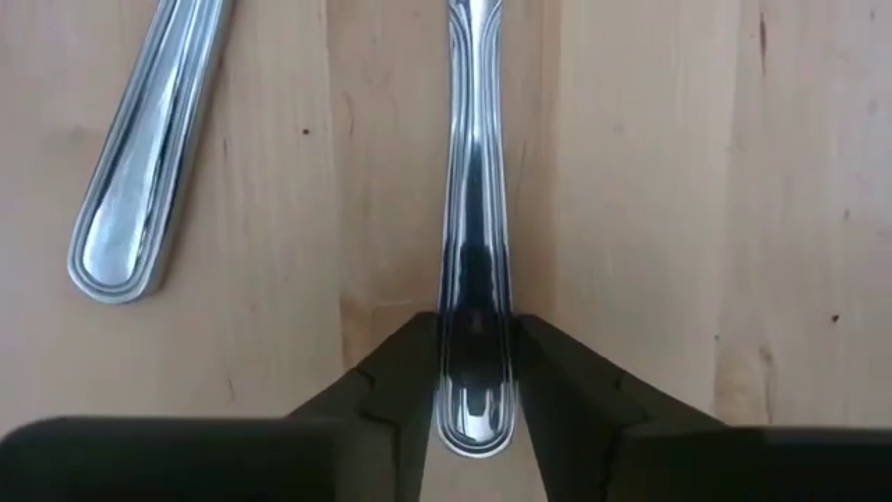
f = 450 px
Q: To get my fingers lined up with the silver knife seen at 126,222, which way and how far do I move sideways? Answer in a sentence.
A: Centering the tool tip on the silver knife seen at 126,222 calls for a sideways translation of 7.0 centimeters left.
